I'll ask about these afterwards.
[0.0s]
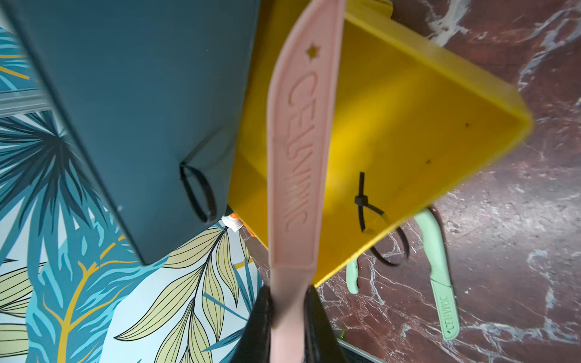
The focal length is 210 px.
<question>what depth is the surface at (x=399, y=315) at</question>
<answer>approximately 12.1 in</answer>
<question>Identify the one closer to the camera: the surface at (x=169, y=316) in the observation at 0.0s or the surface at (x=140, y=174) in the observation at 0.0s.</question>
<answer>the surface at (x=140, y=174) in the observation at 0.0s</answer>
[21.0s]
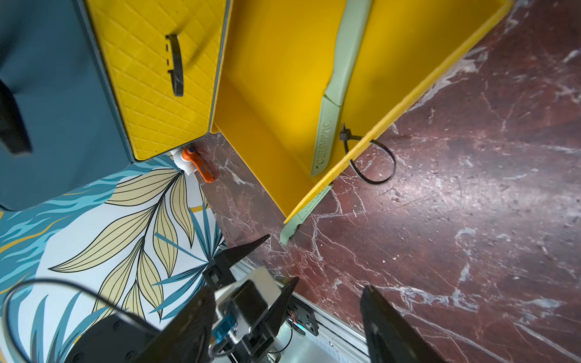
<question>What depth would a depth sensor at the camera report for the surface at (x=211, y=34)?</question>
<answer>approximately 5.3 in</answer>
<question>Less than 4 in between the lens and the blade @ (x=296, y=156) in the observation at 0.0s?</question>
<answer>yes</answer>
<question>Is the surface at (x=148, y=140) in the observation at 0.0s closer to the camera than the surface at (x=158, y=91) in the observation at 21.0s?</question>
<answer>yes</answer>
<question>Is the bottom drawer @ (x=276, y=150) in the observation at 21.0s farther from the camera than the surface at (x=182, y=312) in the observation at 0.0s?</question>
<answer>no</answer>
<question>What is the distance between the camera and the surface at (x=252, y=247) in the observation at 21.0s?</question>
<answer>approximately 11.3 in</answer>
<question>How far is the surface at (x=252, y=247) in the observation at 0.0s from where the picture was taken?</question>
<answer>approximately 22.8 in</answer>
